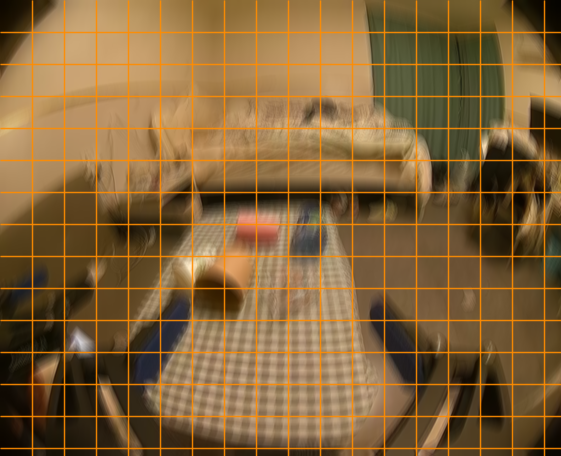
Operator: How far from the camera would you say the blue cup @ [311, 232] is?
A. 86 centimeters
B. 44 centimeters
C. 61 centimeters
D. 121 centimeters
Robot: B. 44 centimeters
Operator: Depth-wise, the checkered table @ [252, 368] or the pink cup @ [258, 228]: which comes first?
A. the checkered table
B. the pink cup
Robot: A. the checkered table
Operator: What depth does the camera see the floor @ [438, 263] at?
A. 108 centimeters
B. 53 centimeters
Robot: A. 108 centimeters
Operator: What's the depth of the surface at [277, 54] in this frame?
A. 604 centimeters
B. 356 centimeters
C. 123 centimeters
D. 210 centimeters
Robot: D. 210 centimeters
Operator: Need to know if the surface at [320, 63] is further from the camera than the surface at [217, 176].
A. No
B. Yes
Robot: B. Yes
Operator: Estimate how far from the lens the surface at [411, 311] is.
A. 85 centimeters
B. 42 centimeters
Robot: A. 85 centimeters
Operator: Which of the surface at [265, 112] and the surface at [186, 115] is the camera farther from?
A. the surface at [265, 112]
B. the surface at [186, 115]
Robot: A. the surface at [265, 112]
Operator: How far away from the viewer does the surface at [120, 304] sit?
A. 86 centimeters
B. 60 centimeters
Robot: B. 60 centimeters
